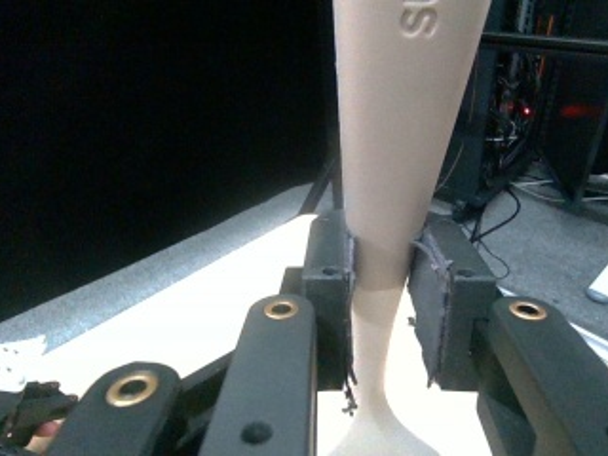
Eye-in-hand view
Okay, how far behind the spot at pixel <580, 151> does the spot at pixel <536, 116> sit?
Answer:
0.29 meters
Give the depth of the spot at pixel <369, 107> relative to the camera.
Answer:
0.07 meters
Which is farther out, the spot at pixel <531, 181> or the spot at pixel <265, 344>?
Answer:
the spot at pixel <531, 181>
